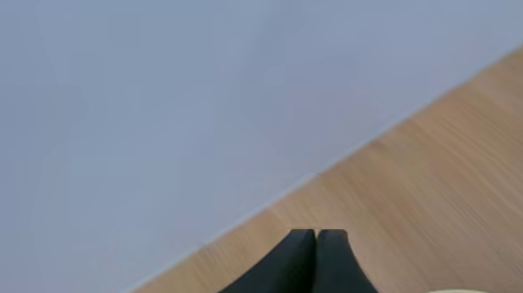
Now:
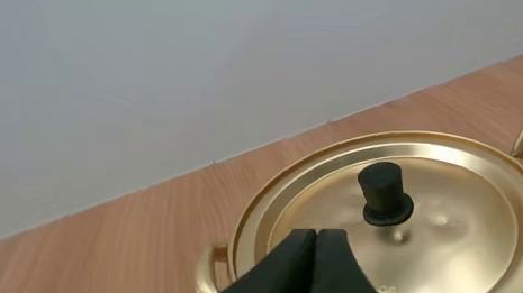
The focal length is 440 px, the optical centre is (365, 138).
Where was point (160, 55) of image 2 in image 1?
[116, 169]
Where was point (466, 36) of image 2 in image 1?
[451, 53]
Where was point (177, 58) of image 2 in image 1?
[137, 167]
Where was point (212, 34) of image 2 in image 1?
[173, 131]
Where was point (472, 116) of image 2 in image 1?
[473, 164]
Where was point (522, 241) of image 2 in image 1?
out of view
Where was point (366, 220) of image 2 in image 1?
out of view
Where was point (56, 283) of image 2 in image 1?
out of view
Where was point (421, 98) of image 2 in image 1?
[410, 131]
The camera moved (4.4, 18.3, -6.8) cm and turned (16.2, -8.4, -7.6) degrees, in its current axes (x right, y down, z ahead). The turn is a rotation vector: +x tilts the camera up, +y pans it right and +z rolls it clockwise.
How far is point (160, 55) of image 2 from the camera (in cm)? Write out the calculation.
Match in image 1: (116, 169)
Lens distortion: small
Without the rotation = (116, 169) rotated by (-16.2, 8.4, 7.6) degrees = (176, 264)
Parallax in y = 264 - 55 = 209 px
Pixels from centre = 264 - 138 = 126 px
Depth = (focal length × move down - pixels from centre × move ahead) / parallax = (440 × 18.3 - 126 × (-6.8)) / 209 = (8052 - (-856.8)) / 209 = 8908.8 / 209 = 42.6 cm
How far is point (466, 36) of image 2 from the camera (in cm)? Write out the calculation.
Match in image 1: (451, 53)
Lens distortion: small
Without the rotation = (451, 53) rotated by (-16.2, 8.4, 7.6) degrees = (522, 194)
Parallax in y = 194 - 36 = 158 px
Pixels from centre = 194 - 138 = 56 px
Depth = (focal length × move down - pixels from centre × move ahead) / parallax = (440 × 18.3 - 56 × (-6.8)) / 158 = (8052 - (-380.8)) / 158 = 8432.8 / 158 = 53.4 cm
